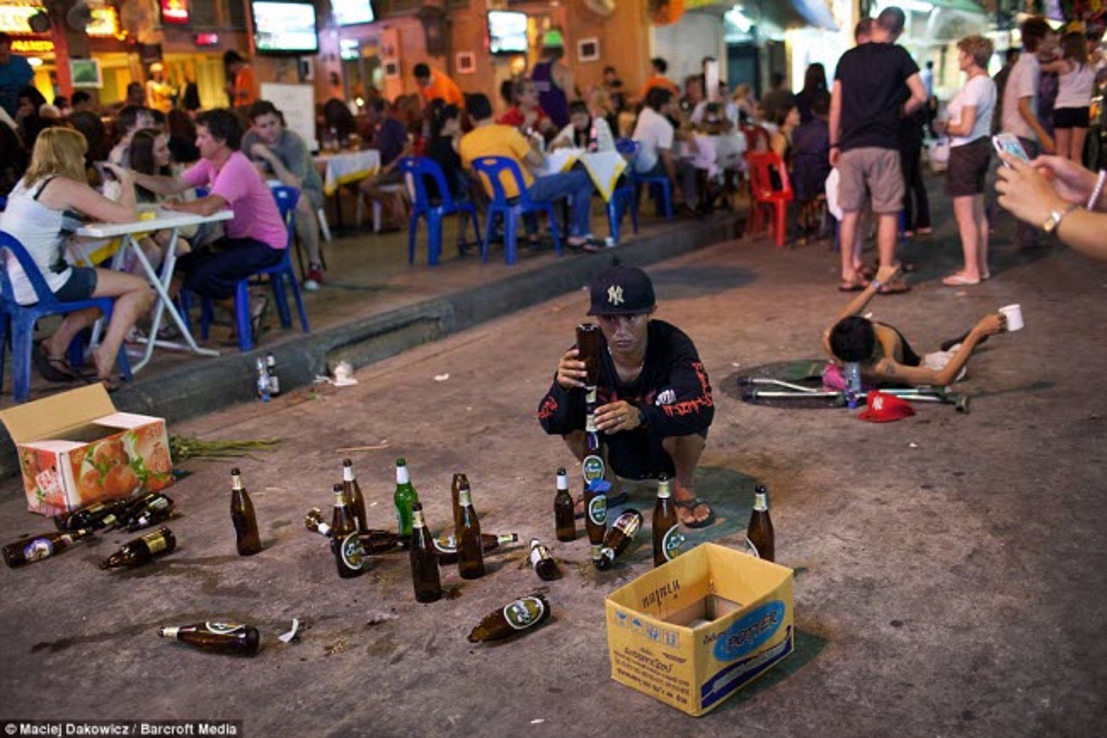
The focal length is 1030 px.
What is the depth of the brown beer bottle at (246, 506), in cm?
446.1
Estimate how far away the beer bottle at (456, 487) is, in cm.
412.5
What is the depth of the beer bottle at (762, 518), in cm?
384.2
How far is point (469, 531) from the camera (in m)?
4.070
